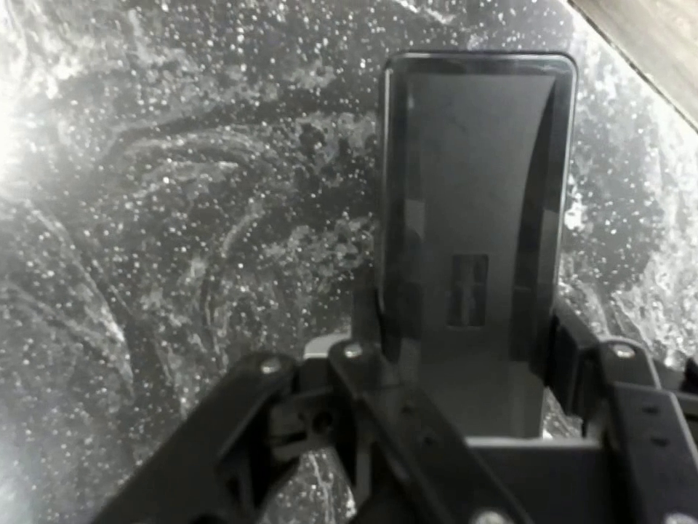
distance the spot at pixel (86,457) and the spot at pixel (534,256)
(in inches) No need to be exact. Answer in JSON. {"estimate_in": 8}
Tell me if the spot at pixel (462,122) is nearer to the camera than 3 inches. Answer in JSON. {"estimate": false}
Quick one: depth of the spot at pixel (648,385)? (in inches) No need to be exact. Answer in JSON. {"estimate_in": 4}
